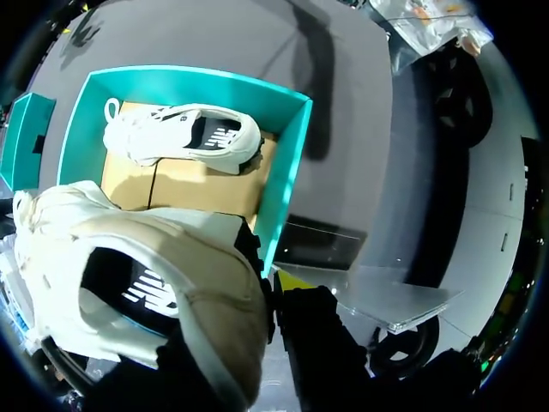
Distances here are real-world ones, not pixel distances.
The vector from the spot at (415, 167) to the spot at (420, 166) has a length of 0.115 meters.
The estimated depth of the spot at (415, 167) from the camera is 1.356 meters.
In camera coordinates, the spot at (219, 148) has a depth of 0.265 meters.
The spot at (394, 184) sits 1.327 meters from the camera.
